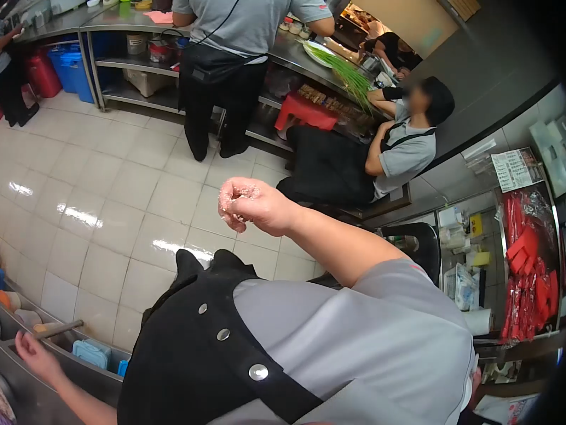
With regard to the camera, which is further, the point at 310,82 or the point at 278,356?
the point at 310,82

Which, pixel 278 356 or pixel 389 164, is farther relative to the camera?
pixel 389 164

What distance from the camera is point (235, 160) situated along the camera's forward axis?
1538 millimetres

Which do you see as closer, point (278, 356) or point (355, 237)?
point (278, 356)

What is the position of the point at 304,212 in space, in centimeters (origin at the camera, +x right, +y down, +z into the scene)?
(3.3, 0.0, 33.5)

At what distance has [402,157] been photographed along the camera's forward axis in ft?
2.692

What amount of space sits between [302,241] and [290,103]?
3.535 ft

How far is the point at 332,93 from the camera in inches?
41.87

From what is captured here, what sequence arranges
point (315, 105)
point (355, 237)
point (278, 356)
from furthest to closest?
point (315, 105)
point (355, 237)
point (278, 356)

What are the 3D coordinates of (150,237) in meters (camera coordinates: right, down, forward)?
(-0.758, 0.144, 1.081)

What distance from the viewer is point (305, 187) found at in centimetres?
113.7

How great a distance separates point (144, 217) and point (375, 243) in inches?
49.12

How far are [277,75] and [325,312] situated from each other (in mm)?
1191

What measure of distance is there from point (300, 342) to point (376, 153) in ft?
3.215

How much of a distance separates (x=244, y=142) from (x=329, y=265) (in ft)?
4.064

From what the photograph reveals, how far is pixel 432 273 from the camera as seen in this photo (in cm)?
94.2

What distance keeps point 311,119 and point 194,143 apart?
729mm

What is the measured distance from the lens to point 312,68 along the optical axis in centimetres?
99.0

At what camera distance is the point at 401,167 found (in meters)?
0.845

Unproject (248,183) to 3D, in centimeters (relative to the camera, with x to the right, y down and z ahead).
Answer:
(-5.1, -4.3, 31.8)

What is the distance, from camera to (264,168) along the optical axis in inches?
61.89

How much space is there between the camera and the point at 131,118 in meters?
1.234

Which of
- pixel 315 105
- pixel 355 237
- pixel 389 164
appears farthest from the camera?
pixel 315 105
